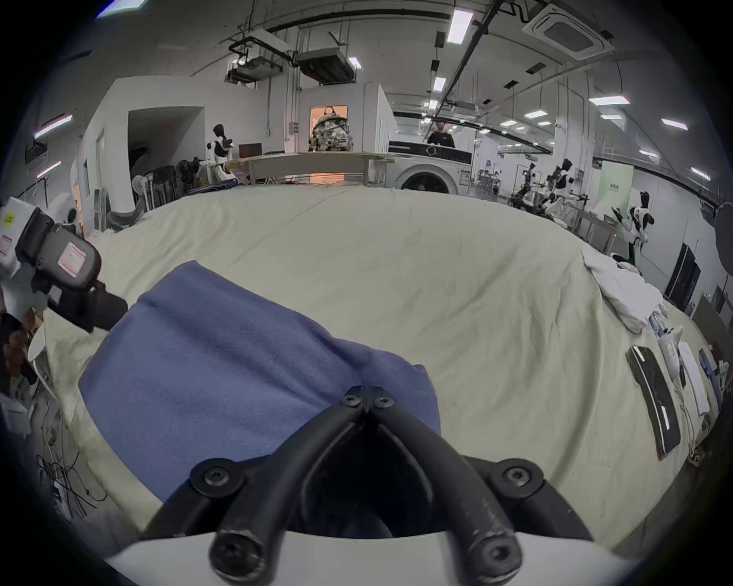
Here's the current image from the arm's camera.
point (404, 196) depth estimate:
67.1 centimetres
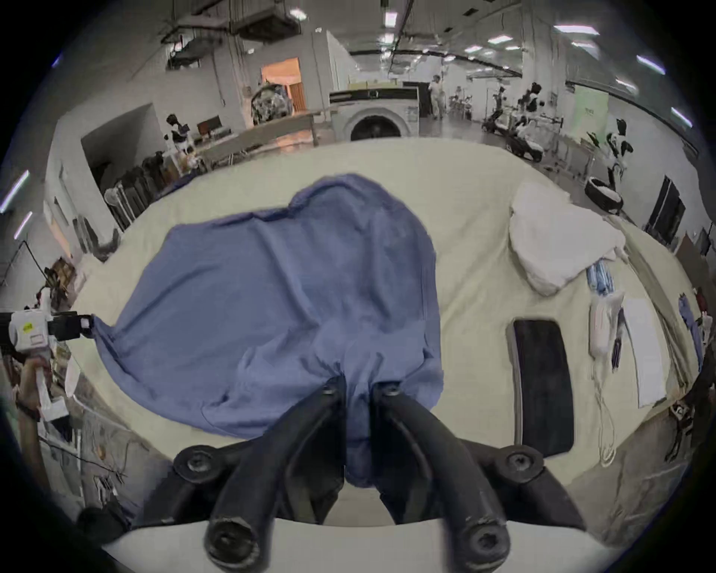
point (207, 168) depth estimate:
92.4 centimetres
